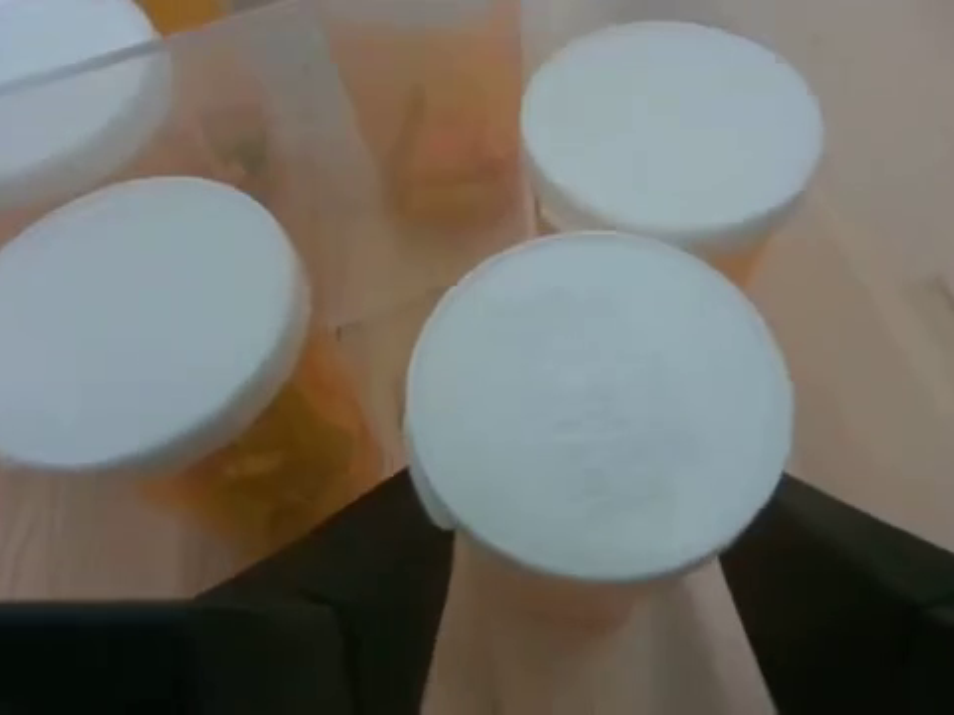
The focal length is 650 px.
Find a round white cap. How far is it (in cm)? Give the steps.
Pixel: (668, 112)
Endpoints: (524, 111), (819, 154)
Span in the image = √((819 - 524)² + (154 - 111)²) = 298 px
Real span ≈ 4.4 cm
Depth = focal length · real span / span in the image = 650 · 4.4 / 298 = 9.6 cm
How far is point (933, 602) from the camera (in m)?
0.058
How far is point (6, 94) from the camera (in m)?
0.099
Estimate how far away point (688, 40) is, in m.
0.104
